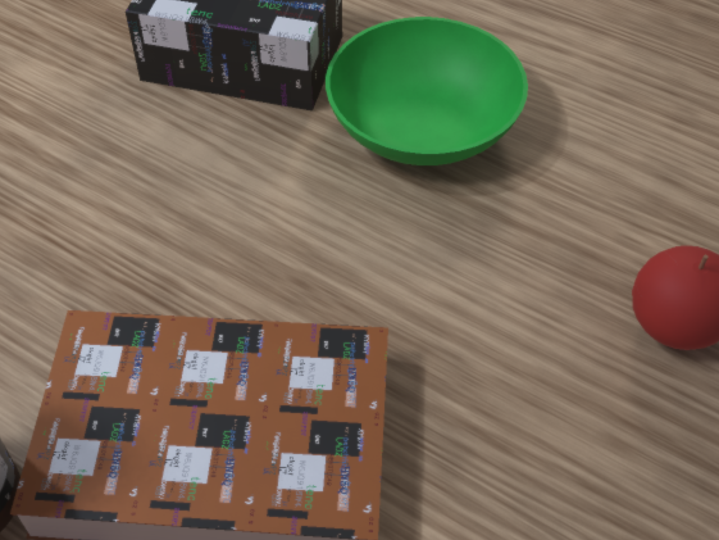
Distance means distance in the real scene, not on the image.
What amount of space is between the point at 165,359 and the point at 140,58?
27.0cm

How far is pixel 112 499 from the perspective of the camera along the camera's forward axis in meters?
0.501

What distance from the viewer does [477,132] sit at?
2.299 ft

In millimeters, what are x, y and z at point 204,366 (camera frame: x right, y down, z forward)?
(-86, 53, 551)

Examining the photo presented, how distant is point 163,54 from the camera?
28.09 inches

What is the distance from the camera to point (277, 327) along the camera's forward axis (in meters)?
0.567

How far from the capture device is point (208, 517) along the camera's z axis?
49.6 cm

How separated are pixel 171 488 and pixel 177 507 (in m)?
0.011

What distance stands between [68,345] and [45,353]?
4.3cm

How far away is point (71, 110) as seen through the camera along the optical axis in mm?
721

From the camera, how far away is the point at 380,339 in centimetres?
56.3

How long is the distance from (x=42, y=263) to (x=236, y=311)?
5.24 inches

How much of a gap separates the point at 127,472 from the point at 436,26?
0.393m

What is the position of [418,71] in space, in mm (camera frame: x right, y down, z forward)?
(43, -145, 735)

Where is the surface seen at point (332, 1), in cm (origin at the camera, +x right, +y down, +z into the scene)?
(-1.9, -19.0, 71.4)

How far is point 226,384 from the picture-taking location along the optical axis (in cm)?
54.4

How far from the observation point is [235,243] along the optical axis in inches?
25.47

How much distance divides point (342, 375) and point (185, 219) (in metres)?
0.178
